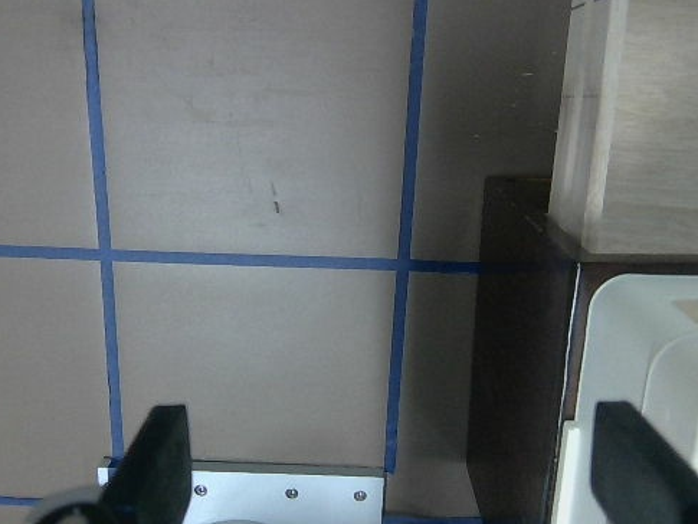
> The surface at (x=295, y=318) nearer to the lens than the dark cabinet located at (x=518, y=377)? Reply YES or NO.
NO.
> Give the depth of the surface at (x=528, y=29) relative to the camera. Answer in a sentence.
Along the camera's viewing axis, the surface at (x=528, y=29) is 48.3 centimetres out.
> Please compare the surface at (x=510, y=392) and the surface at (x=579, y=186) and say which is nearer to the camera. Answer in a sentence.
Of the surface at (x=510, y=392) and the surface at (x=579, y=186), the one in front from the camera's view is the surface at (x=579, y=186).
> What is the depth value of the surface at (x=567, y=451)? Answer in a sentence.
The surface at (x=567, y=451) appears at a camera distance of 33.6 centimetres.
